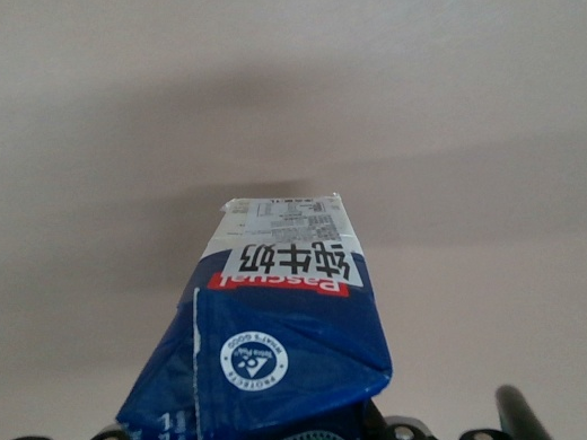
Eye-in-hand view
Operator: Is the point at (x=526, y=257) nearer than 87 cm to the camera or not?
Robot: Yep.
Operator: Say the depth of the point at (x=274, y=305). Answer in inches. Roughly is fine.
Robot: 6 in.
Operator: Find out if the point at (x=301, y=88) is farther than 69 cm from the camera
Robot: Nope.
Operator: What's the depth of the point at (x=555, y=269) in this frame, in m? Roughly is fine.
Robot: 0.39 m.
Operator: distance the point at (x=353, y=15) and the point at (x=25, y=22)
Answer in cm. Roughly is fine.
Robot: 24 cm.
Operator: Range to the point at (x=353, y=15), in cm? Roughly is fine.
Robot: 32 cm.
